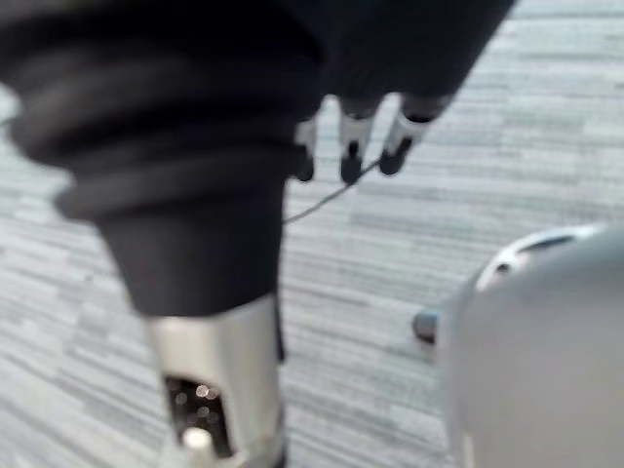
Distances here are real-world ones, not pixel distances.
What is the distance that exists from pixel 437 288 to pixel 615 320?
48.8cm

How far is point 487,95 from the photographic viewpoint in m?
0.631

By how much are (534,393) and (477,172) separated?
583 mm

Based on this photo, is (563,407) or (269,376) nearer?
(269,376)

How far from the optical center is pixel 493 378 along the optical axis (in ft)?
0.505

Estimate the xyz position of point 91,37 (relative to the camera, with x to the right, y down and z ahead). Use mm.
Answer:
(-24, -24, 33)

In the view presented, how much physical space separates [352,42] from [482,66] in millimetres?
777

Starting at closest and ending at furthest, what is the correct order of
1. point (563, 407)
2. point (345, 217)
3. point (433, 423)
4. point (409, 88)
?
point (409, 88), point (563, 407), point (433, 423), point (345, 217)

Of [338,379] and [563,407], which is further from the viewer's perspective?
[338,379]

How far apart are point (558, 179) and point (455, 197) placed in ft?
0.594

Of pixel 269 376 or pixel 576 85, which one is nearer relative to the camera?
pixel 269 376

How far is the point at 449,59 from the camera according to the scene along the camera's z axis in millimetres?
75

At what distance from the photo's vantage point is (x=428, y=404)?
53.1 centimetres

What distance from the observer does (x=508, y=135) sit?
603mm

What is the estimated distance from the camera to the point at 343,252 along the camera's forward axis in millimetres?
654

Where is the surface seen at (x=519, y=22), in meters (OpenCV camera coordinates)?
(0.476, -0.492, 0.637)

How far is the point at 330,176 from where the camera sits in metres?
0.685

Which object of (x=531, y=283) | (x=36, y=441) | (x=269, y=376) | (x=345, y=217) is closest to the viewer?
(x=269, y=376)

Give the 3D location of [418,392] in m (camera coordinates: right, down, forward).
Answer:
(0.212, 0.270, 0.541)

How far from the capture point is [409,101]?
0.100 metres

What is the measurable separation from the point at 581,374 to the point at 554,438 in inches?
1.15

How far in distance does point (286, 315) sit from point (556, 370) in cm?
56.8

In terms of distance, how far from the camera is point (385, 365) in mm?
571
